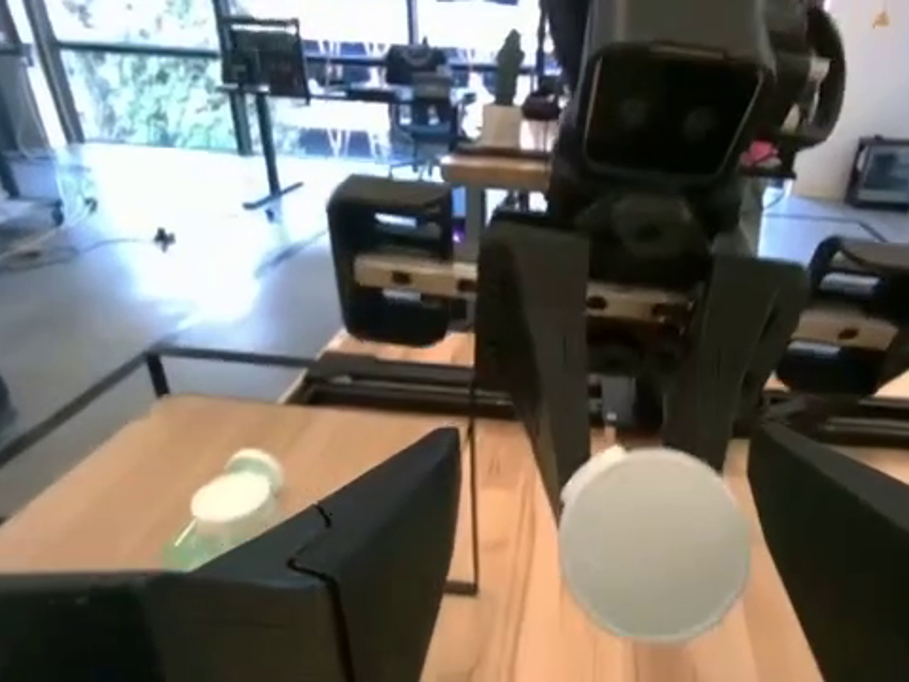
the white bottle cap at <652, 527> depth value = 4 inches
